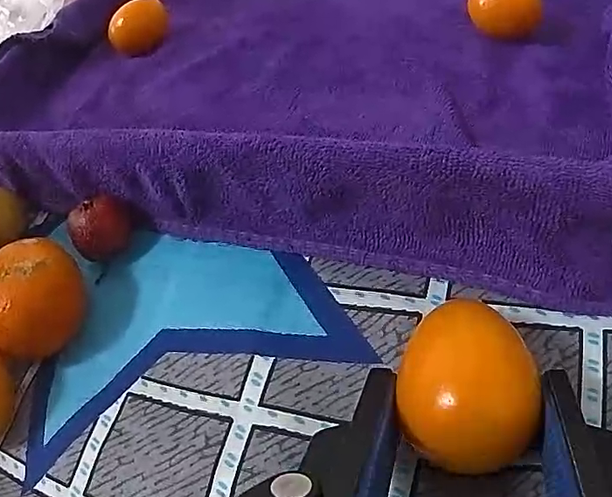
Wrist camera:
Query: Depth estimate for the spot at (71, 226), please. Use mm.
Result: 177
Query: depth check: the spot at (186, 16) vs the spot at (437, 422), which is farther
Result: spot at (186, 16)
Query: Between the spot at (371, 463) and the spot at (197, 137), which is further from where the shot was taken?
Result: spot at (197, 137)
